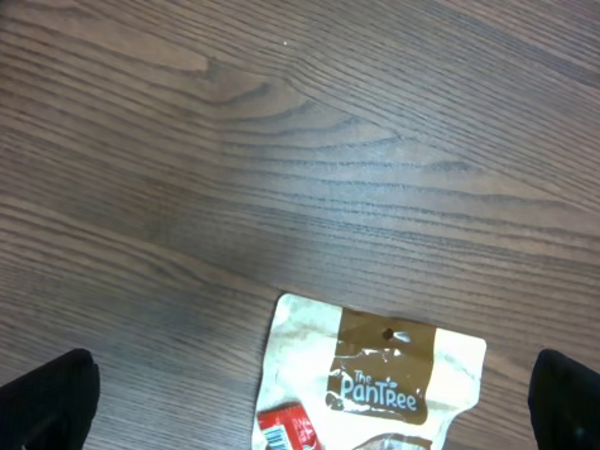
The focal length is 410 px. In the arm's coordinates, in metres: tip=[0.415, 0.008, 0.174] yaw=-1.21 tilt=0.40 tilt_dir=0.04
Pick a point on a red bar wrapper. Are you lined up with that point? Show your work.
Red bar wrapper: pixel (284, 424)
Where the gripper would land: (270, 258)
Error right in the image ≈ 0.010 m
Error up in the image ≈ -0.116 m
Image right, in the arm's axes = (cos(yaw), sin(yaw)) = (cos(-1.21), sin(-1.21)) = (0.353, -0.936)
Image up, in the arm's axes = (-sin(yaw), cos(yaw)) = (0.936, 0.353)
Move = error right × image right + error up × image up = 0.010 × (0.353, -0.936) + (-0.116) × (0.936, 0.353) = (-0.105, -0.050) m
New position = tip + move = (0.415, 0.008) + (-0.105, -0.050) = (0.310, -0.042) m
Distance to move = √((-0.105)² + (-0.050)²) = 0.116 m
Lined up (within 0.02 m)? 0.116 ≥ 0.02, so no
